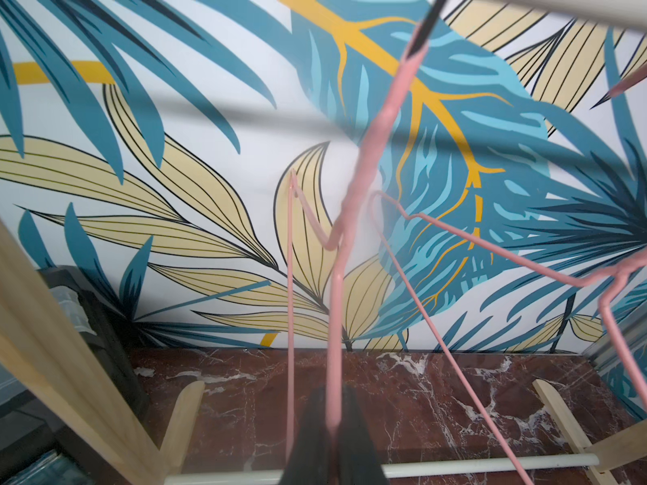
Report the depth value at the spot at (x=617, y=246).
40.3 centimeters.
Let me know the depth of the spot at (x=475, y=158).
30.8 centimeters.
Work out how far the spot at (x=231, y=133) is from the camera's viewpoint.
27.6 centimeters.
depth from camera for the spot at (x=170, y=46)
23.2 centimeters.
Nearer to camera: the spot at (x=377, y=35), or the spot at (x=22, y=334)?
The spot at (x=22, y=334).
Is the spot at (x=527, y=104) less than 13 centimeters away from where the picture was taken?
No.
